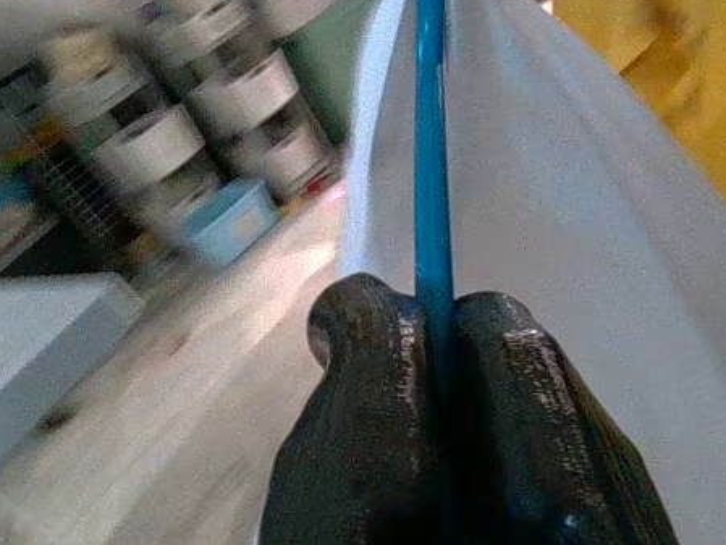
[request] Let me know whether point (x=676, y=92) is farther from the camera than 270 mm. True or false?
[reply] True
[request] Check if point (x=99, y=317) is closer to camera than point (x=555, y=345). True or false?
[reply] False
[request] Which is more close to camera, point (x=10, y=380) or point (x=359, y=338)?
[reply] Point (x=359, y=338)
[request] what depth is point (x=506, y=327) at
[reply] 81 mm
[request] How far away does point (x=422, y=358) sit from the point where this was shot?
[reply] 71 mm
